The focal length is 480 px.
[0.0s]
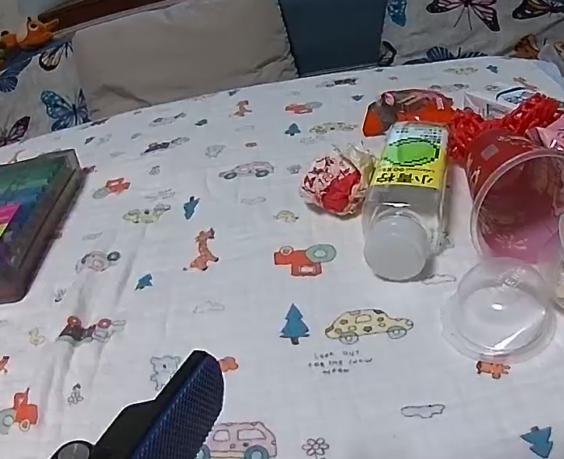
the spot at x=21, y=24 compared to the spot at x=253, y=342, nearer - the spot at x=253, y=342
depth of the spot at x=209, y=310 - 32.4 cm
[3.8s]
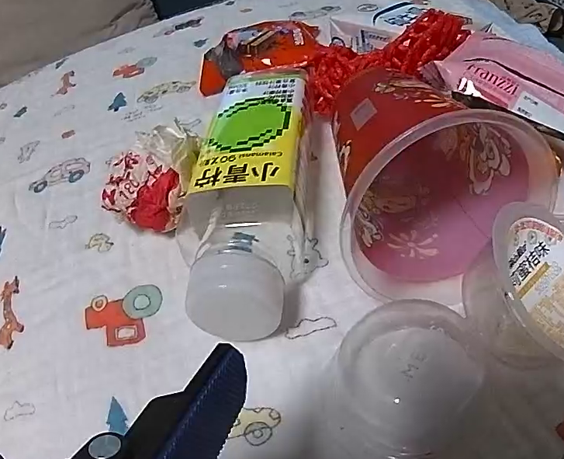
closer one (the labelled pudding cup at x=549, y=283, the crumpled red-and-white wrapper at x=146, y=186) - the labelled pudding cup
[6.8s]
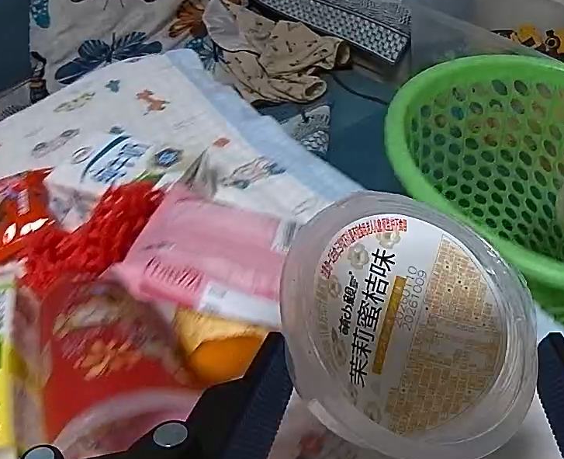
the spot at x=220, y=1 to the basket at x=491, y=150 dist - 88.9 cm
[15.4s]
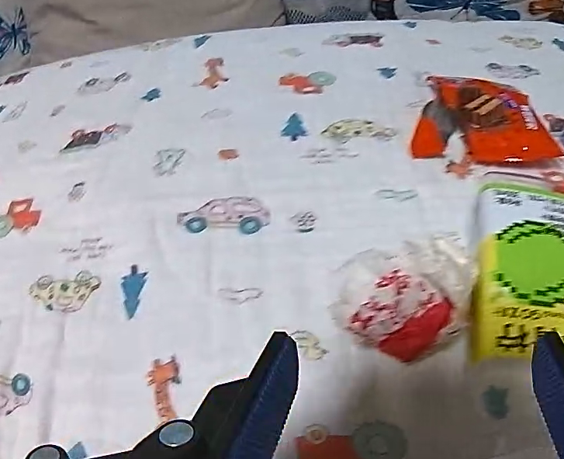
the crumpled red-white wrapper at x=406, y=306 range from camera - 18.0 cm
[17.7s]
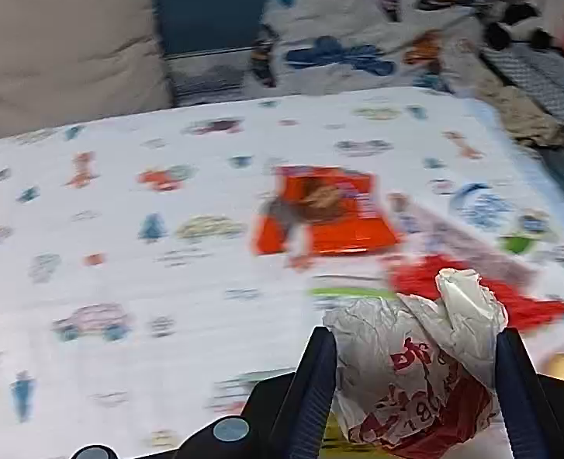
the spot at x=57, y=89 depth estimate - 91.1 cm
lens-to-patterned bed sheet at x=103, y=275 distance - 32.4 cm
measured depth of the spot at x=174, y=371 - 27.1 cm
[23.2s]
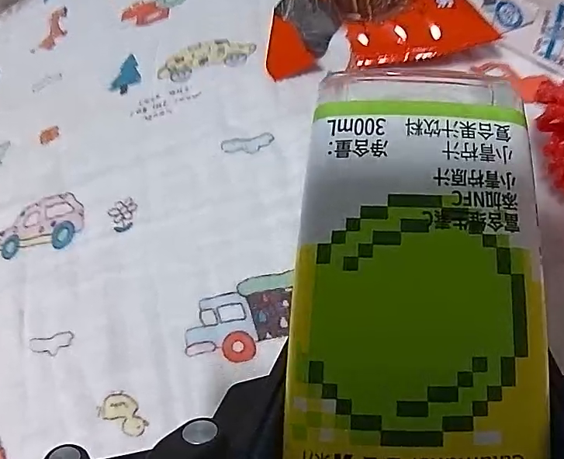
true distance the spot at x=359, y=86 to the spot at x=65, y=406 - 14.6 cm
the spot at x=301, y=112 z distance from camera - 19.8 cm
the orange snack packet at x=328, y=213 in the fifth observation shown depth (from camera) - 34.0 cm
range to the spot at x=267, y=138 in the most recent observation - 19.4 cm
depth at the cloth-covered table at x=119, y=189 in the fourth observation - 30.6 cm
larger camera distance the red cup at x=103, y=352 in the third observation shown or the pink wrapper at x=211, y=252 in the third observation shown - the pink wrapper
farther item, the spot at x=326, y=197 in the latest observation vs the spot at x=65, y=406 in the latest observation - the spot at x=65, y=406 in the latest observation
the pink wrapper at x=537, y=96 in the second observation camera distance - 21.2 cm
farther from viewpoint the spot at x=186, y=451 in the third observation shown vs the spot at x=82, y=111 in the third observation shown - the spot at x=82, y=111 in the third observation shown
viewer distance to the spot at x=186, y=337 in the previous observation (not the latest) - 29.0 cm
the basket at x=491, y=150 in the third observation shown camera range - 44.6 cm
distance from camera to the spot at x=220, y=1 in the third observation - 109.0 cm
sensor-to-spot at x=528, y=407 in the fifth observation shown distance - 7.6 cm
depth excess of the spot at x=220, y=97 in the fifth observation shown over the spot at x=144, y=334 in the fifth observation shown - 89.8 cm
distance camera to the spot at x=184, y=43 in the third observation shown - 105.9 cm
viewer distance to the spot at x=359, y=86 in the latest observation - 10.9 cm
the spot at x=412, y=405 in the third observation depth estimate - 10.5 cm
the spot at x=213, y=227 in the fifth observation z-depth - 36.3 cm
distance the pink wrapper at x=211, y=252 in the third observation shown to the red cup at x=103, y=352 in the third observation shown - 7.7 cm
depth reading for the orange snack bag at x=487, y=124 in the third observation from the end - 28.7 cm
